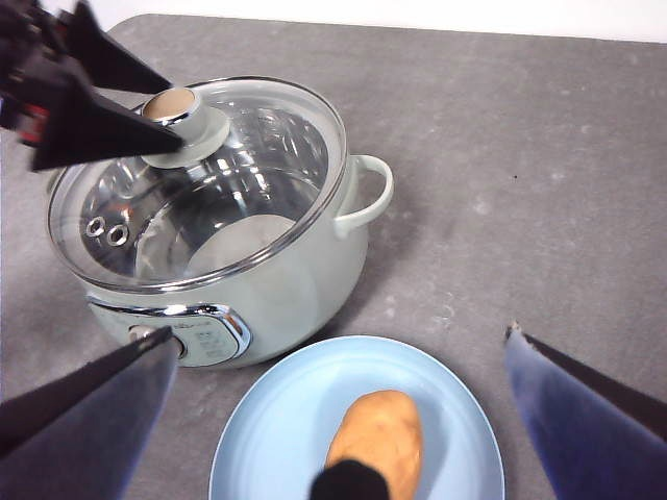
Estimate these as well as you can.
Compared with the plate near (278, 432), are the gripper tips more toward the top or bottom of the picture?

Top

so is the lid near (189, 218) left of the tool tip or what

Yes

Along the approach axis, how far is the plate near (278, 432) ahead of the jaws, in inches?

6.8

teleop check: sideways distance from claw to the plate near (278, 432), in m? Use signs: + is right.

-0.048

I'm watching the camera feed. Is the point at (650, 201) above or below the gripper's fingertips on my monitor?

Above

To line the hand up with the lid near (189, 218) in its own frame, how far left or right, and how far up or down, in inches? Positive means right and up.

[-6.0, -2.7]

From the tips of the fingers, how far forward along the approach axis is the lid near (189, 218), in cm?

33.4

